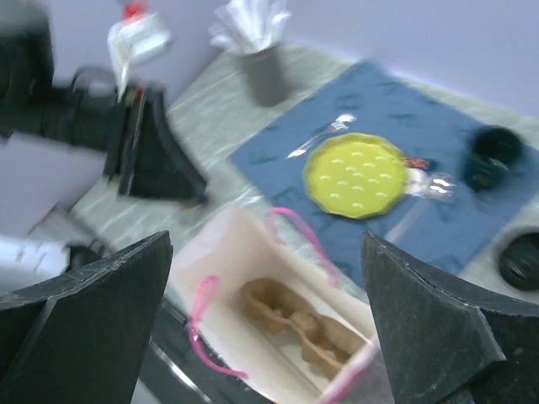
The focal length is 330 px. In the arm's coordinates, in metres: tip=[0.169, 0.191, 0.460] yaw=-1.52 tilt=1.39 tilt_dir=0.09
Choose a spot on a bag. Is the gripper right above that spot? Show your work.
Bag: pixel (232, 252)
Where the gripper would land: (337, 345)
Error right in the picture ≈ -0.117 m
Error up in the picture ≈ 0.100 m
Picture right, in the arm's axes = (cos(yaw), sin(yaw)) = (cos(-1.52), sin(-1.52)) = (0.051, -0.999)
Picture up, in the arm's axes = (-sin(yaw), cos(yaw)) = (0.999, 0.051)
Move = error right × picture right + error up × picture up = -0.117 × (0.051, -0.999) + 0.100 × (0.999, 0.051) = (0.094, 0.122) m
Target = tip + move = (0.169, 0.191) + (0.094, 0.122) = (0.263, 0.313) m
Length of the move = √(0.094² + 0.122²) = 0.154 m
Lined up (within 0.02 m)? 0.154 ≥ 0.02, so no
